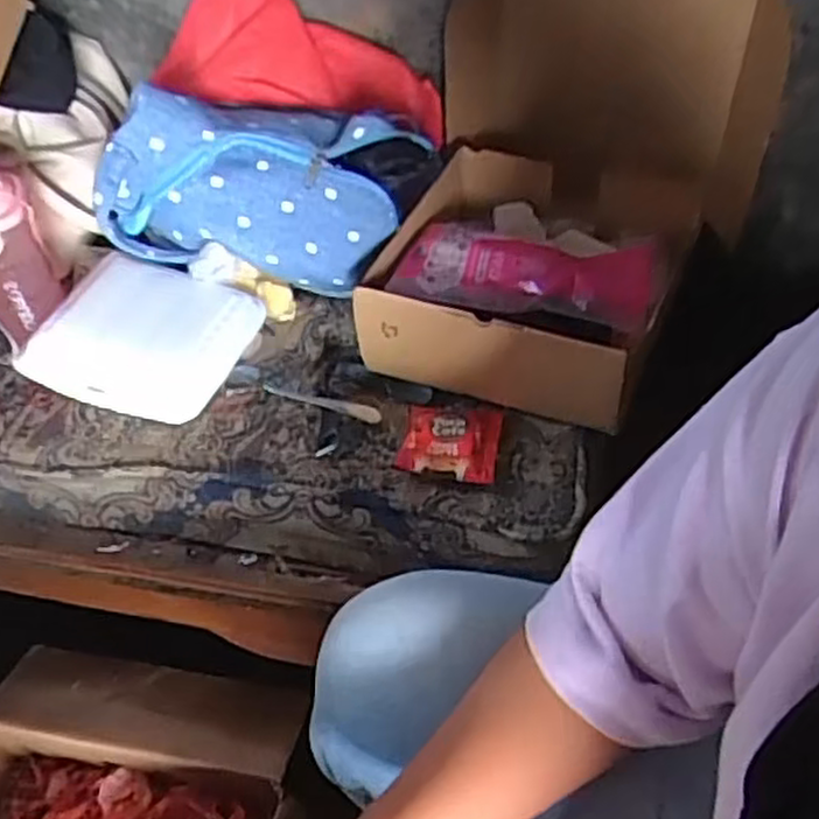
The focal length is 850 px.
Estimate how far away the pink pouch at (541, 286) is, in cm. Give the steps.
Endpoints: (407, 251), (661, 292)
True size ~ 23.8 cm
Size in the image = sqrt((661 - 407)**2 + (292 - 251)**2) = 257 px
Distance from the camera = focal length * true size / size in the image = 850 * 23.8 / 257 = 78.7 cm
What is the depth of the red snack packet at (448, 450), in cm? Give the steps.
Endpoints: (397, 451), (499, 451)
True size ~ 9.3 cm
Size in the image = 499 - 397 = 102 px
Distance from the camera = focal length * true size / size in the image = 850 * 9.3 / 102 = 77.5 cm
